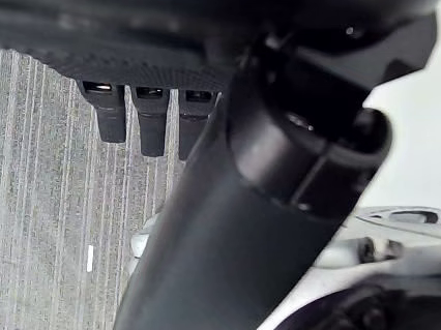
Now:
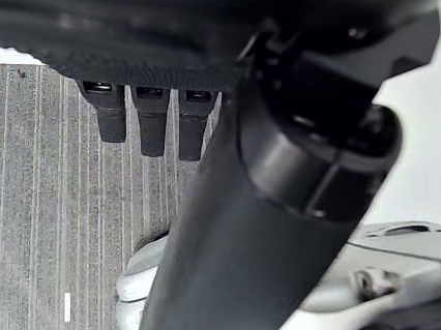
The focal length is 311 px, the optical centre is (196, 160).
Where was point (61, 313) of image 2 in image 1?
[84, 263]
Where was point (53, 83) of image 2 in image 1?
hidden
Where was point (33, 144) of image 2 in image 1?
[68, 102]
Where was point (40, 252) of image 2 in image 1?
[69, 206]
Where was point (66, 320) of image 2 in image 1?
[88, 270]
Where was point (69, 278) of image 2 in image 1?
[93, 233]
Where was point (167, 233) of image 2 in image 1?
hidden
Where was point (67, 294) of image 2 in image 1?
[91, 246]
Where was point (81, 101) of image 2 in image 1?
hidden
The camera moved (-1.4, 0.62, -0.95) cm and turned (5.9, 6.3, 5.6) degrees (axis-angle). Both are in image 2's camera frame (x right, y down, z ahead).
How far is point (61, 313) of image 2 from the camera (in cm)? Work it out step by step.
Match in image 1: (84, 263)
Lens distortion: small
Without the rotation = (84, 263) rotated by (-5.9, -6.3, -5.6) degrees = (51, 319)
Disparity in x = 51 − 61 = -10 px
Pixels from centre = 51 − 196 = -145 px
Depth = (focal length × move right − pixels from centre × move ahead) / disparity = (311 × (-1.4) − (-145) × (-0.95)) / (-10) = (-435.4 − 137.75) / (-10) = -573.15 / (-10) = 57.3 cm
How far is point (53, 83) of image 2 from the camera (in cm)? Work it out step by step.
Match in image 1: hidden, so can't triangulate
Depth by eye ≈ 62.4 cm
